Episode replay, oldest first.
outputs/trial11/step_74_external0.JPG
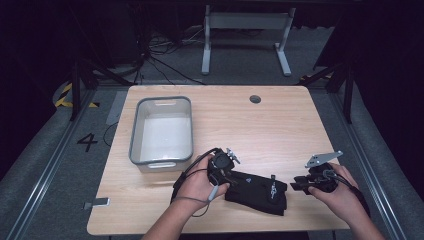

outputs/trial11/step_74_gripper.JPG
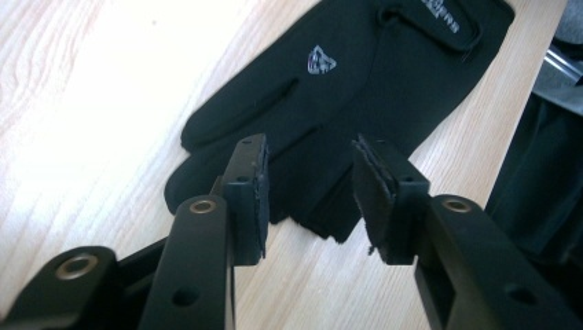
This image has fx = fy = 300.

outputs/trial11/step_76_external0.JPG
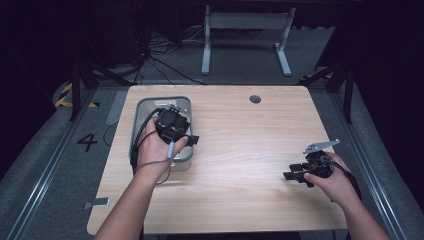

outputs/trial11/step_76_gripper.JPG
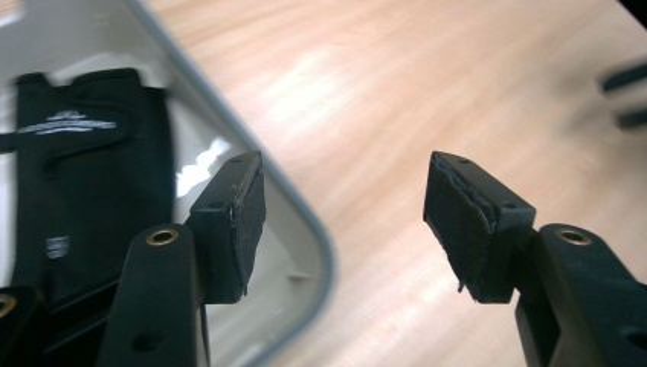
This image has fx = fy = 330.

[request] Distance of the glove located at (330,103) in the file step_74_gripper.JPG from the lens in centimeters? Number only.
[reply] 17.9
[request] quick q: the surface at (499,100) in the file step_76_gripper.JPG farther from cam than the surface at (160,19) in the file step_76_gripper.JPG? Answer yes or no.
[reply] Yes
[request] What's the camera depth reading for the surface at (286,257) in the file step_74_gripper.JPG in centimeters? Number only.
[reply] 16.8
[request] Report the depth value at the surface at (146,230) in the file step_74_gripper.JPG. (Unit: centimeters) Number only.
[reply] 15.9
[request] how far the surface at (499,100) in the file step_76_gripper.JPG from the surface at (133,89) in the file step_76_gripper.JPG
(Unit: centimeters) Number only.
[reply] 34.2
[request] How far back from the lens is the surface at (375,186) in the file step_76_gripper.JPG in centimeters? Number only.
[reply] 28.5
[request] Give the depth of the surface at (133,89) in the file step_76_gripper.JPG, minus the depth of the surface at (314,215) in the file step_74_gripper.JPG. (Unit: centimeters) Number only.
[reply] 9.0
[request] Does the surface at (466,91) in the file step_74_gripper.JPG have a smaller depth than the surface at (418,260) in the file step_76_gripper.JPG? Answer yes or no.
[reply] Yes
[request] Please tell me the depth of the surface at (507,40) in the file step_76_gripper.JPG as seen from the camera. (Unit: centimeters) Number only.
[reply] 37.3
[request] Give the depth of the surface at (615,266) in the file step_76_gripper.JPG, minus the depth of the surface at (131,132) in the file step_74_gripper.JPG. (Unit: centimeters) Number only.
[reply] -10.3
